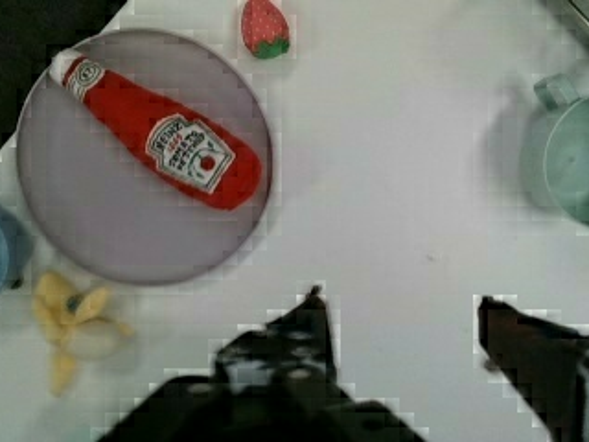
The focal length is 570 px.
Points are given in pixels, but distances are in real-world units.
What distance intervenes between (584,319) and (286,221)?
32.0 cm

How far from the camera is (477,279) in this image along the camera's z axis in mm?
576

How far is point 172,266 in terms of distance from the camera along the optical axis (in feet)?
1.846

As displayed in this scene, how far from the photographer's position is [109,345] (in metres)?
0.547

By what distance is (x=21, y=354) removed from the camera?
1.869ft

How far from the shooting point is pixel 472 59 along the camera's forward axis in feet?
1.899

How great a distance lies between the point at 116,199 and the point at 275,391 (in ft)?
1.615

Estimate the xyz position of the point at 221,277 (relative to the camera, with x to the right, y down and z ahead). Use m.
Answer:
(-0.073, 0.056, 0.572)

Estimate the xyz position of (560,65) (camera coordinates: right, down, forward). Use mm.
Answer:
(272, -159, 578)

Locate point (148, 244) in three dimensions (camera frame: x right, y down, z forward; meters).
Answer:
(-0.145, 0.023, 0.563)

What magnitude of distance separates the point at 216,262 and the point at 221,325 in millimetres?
63

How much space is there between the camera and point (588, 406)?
0.123 m

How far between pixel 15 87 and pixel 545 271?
1.195 metres

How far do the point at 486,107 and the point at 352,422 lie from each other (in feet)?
1.795

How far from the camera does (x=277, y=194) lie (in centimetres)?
57.2

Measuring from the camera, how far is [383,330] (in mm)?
572

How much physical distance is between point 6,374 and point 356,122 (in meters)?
0.431

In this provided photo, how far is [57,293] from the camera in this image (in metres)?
0.553
